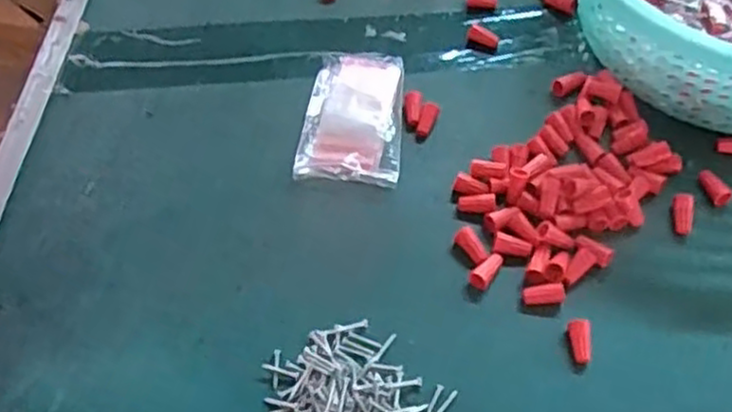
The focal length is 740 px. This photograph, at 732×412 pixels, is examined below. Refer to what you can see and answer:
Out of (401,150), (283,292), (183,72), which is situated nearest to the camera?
(283,292)

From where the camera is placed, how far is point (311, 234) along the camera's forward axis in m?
0.45

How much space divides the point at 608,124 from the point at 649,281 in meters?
0.11

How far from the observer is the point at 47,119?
0.52m

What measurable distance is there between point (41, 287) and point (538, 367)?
0.967 feet

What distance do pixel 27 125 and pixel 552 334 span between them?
0.38 metres

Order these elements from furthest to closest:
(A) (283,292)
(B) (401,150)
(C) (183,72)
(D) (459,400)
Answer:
(C) (183,72) → (B) (401,150) → (A) (283,292) → (D) (459,400)

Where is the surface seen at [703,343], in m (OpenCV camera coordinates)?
(0.188, 0.076, 0.410)

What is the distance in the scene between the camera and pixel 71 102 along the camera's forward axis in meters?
0.53

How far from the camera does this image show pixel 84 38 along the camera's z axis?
55.6cm

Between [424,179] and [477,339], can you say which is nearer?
[477,339]

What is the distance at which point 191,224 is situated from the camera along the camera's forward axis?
46.2 centimetres

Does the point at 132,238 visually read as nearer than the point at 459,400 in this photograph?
No

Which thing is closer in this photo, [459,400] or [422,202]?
[459,400]

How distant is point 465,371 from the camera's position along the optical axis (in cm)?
40.1

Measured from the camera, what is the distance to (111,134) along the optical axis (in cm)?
50.9

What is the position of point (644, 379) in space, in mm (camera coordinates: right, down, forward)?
(151, 94, 399)

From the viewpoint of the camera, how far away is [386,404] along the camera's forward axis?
0.39 metres

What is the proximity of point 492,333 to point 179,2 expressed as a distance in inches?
13.84

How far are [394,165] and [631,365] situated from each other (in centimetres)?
18.4

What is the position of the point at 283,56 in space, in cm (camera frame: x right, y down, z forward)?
(-6.0, -10.8, 53.5)

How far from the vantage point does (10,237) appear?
462 mm

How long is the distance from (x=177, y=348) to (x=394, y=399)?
0.13 meters
